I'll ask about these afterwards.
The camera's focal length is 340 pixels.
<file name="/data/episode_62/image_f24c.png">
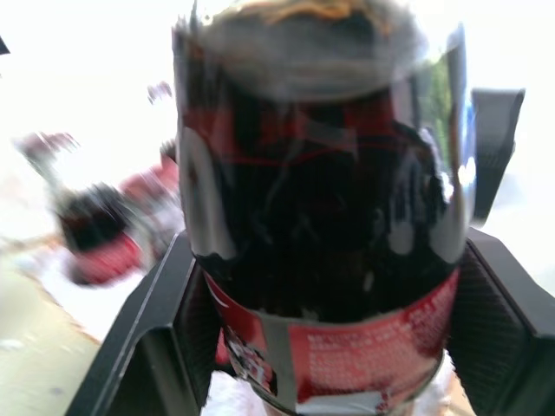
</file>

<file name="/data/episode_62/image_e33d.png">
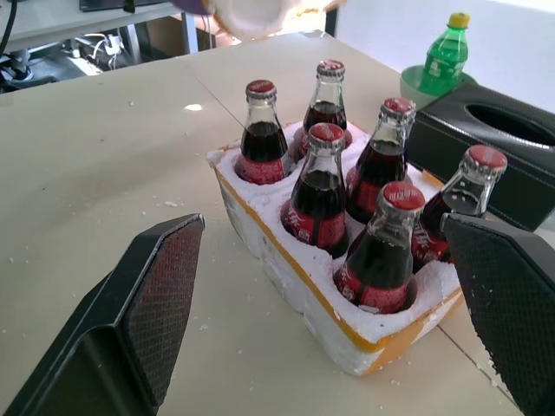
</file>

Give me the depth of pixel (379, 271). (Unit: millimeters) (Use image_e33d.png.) 223 mm
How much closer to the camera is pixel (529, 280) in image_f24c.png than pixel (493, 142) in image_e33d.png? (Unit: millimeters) 342 mm
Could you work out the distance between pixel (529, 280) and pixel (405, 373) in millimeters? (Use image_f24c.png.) 28 mm
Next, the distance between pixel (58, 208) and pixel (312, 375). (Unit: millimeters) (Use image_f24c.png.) 203 mm
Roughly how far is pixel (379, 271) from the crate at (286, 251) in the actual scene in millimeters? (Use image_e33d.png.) 77 mm
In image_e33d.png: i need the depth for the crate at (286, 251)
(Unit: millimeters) 272 mm
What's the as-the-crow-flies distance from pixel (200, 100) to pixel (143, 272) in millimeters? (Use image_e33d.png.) 608 mm
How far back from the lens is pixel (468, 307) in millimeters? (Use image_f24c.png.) 66 mm
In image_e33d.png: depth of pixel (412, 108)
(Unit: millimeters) 266 mm
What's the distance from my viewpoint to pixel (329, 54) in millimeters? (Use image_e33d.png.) 807 mm
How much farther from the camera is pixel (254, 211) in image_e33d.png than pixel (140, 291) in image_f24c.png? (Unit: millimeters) 239 mm
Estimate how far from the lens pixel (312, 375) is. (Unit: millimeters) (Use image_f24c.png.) 58 mm
